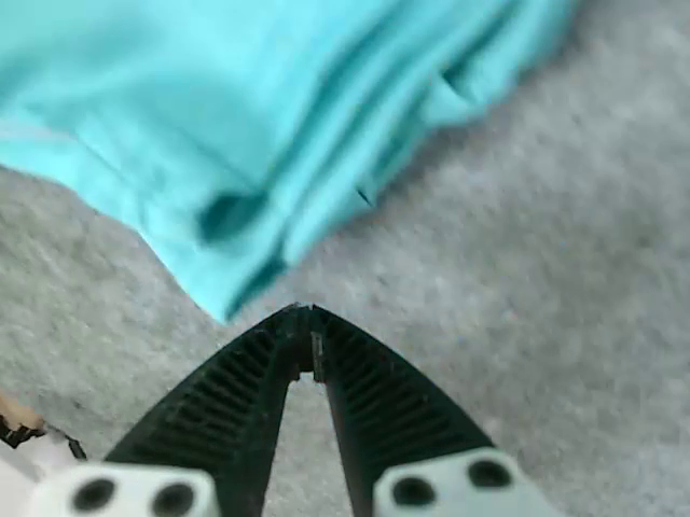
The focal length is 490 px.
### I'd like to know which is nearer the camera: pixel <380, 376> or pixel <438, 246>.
pixel <380, 376>

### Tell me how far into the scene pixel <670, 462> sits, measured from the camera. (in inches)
7.3 in

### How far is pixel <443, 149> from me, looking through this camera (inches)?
5.3 in

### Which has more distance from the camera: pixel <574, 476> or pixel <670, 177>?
pixel <574, 476>

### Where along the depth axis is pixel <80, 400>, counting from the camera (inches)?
8.4 in

